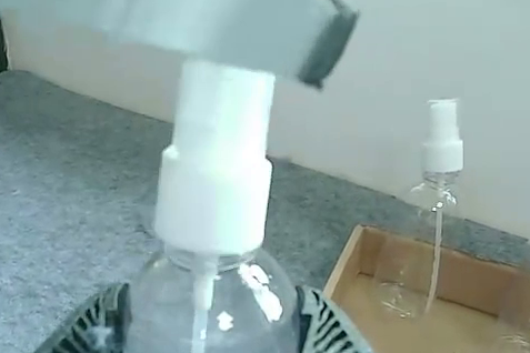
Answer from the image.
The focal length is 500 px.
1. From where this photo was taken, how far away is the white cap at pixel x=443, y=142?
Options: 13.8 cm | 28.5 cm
28.5 cm
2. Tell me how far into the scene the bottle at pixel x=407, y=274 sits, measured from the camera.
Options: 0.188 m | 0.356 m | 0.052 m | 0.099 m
0.356 m
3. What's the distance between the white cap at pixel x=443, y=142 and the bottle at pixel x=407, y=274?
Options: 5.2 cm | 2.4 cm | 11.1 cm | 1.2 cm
11.1 cm
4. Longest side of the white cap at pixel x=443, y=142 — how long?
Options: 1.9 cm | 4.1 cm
4.1 cm
